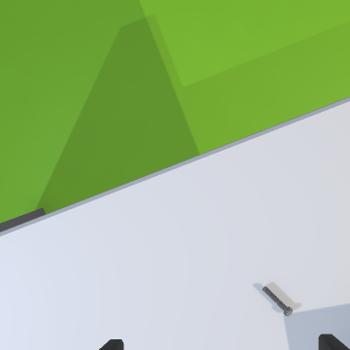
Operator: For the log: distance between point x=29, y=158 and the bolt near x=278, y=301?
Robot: 30.4 in
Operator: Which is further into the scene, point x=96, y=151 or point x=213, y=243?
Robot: point x=96, y=151
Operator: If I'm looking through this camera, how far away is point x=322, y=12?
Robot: 28.8 in
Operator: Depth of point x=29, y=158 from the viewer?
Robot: 33.7 in
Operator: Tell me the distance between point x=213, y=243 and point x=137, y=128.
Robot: 25.3 in
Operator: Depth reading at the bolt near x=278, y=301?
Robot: 7.5 in
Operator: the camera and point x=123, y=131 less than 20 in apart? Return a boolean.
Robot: false
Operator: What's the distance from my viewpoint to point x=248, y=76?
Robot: 30.2 in
